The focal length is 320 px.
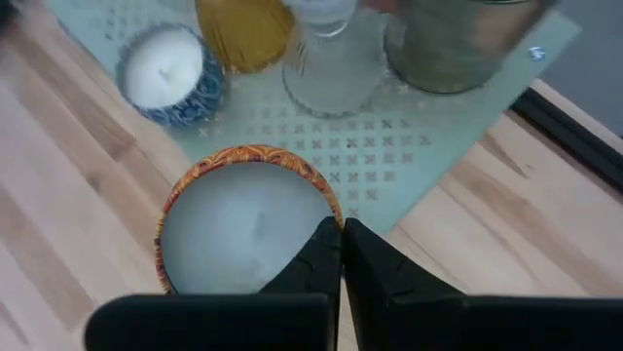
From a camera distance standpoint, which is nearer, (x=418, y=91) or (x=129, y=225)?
(x=418, y=91)

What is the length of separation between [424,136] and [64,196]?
0.442 meters

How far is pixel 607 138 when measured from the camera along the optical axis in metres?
0.319

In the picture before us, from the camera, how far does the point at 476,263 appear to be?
324 millimetres

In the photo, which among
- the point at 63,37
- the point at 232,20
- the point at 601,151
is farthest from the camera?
the point at 63,37

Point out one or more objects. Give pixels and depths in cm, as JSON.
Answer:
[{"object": "orange tealight cup", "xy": [247, 229], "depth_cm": 11.2}]

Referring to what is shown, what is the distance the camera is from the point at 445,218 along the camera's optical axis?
0.334m

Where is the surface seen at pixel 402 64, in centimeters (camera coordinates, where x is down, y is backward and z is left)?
(-6.7, -18.9, -5.5)

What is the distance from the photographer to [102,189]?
1.300 feet

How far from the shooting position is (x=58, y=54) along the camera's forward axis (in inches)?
16.96

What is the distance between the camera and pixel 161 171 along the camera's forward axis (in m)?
0.388

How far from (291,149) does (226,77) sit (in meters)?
0.071

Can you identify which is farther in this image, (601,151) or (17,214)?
(17,214)

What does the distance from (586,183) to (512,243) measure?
0.096m

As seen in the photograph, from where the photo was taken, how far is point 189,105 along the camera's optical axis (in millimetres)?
191

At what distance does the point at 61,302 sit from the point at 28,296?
4.8 cm

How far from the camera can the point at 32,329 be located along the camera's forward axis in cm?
38.6

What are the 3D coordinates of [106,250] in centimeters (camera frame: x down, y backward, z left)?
(8.9, -38.5, 25.1)
